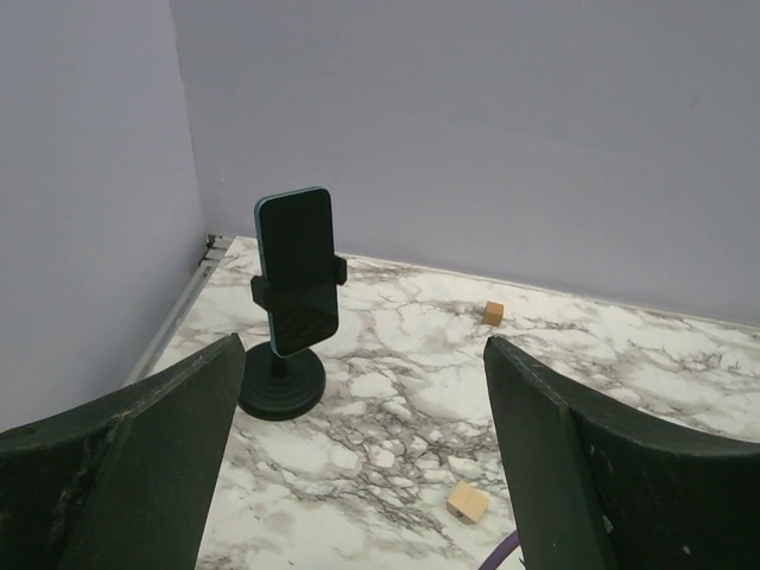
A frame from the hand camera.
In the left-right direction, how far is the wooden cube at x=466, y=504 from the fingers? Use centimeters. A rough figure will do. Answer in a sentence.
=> The sideways correction needed to align the end effector with the wooden cube at x=466, y=504 is 9 centimeters right.
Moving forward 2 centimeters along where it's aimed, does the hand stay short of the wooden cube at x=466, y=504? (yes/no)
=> yes
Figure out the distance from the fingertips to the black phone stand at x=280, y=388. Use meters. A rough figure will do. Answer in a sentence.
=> From the fingertips, the distance to the black phone stand at x=280, y=388 comes to 0.42 meters.
